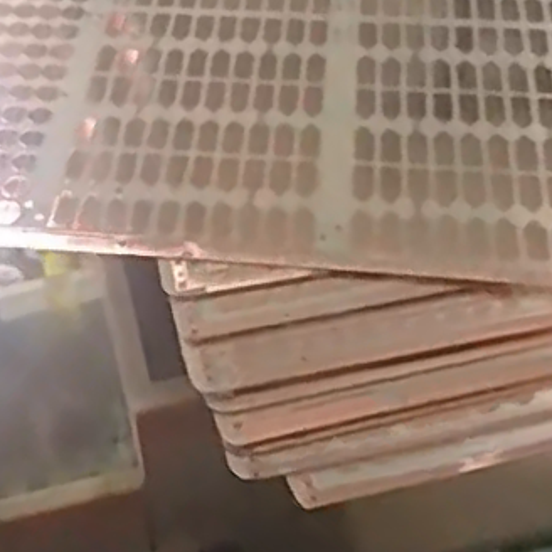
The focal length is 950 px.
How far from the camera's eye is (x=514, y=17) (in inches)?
16.80

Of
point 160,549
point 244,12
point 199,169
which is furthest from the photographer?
point 160,549

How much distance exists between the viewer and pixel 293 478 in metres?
0.313

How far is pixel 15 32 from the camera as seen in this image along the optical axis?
42.2 cm

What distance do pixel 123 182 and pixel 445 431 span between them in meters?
0.151

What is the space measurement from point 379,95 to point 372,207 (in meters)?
0.061

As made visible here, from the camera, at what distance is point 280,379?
1.081ft

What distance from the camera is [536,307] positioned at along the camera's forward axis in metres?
0.342

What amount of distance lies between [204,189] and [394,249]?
7.6 centimetres

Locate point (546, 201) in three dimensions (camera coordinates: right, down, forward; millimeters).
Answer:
(99, -29, 365)

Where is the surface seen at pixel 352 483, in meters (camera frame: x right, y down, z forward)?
(0.024, 0.066, 0.315)

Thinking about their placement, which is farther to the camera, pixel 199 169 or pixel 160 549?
pixel 160 549

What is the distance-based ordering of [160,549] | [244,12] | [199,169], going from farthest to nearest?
[160,549] → [244,12] → [199,169]

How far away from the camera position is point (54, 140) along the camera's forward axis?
38.2cm

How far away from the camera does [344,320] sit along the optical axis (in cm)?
34.0

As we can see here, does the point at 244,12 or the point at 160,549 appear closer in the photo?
the point at 244,12

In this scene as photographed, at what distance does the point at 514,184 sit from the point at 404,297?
6.7 centimetres

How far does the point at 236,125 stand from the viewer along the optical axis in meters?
0.389

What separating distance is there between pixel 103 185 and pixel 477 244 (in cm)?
14.3

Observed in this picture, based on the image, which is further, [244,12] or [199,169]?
[244,12]

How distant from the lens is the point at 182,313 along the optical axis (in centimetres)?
33.9

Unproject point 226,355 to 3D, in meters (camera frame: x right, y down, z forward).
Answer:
(-0.018, 0.027, 0.331)

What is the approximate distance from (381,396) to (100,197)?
0.130m
